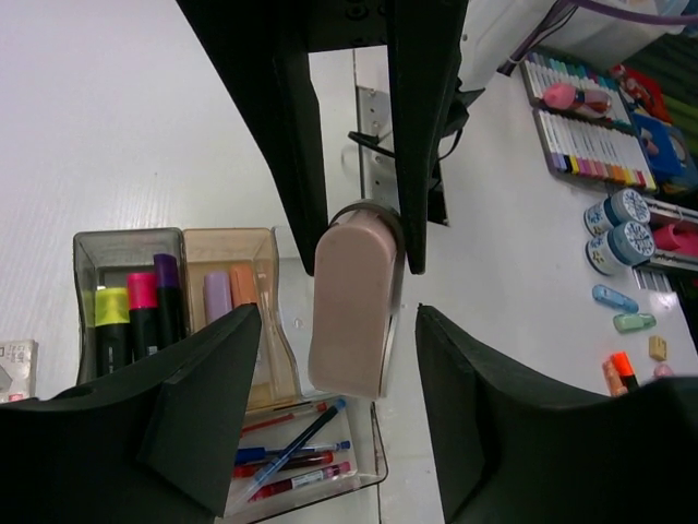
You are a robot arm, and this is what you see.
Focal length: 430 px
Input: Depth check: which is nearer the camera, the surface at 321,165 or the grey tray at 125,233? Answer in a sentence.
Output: From the camera's viewpoint, the closer of the surface at 321,165 and the grey tray at 125,233 is the surface at 321,165.
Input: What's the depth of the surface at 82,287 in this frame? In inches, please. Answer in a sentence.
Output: The distance from the camera to the surface at 82,287 is 13.2 in.
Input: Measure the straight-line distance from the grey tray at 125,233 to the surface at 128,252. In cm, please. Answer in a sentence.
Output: Taking depth into account, the grey tray at 125,233 and the surface at 128,252 are 3.8 cm apart.
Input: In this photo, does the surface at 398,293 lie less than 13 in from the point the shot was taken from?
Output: yes
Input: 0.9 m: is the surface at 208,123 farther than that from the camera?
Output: no
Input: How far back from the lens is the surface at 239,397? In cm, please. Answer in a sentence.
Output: Seen from the camera, the surface at 239,397 lies at a depth of 12.8 cm.
